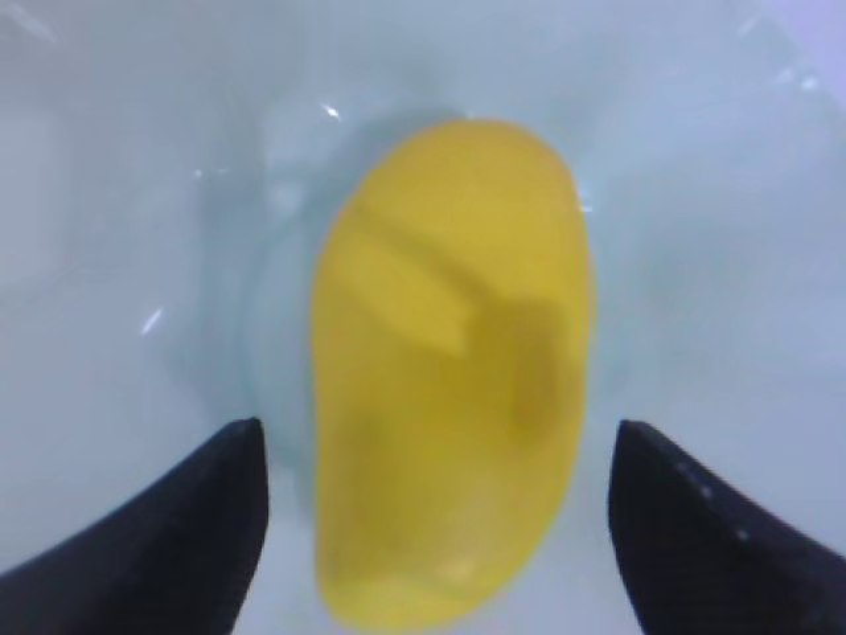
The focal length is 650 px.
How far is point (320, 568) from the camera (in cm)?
15.4
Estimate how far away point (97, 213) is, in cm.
15.1
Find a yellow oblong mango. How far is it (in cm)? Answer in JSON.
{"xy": [448, 372], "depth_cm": 13.4}
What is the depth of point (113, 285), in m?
0.16
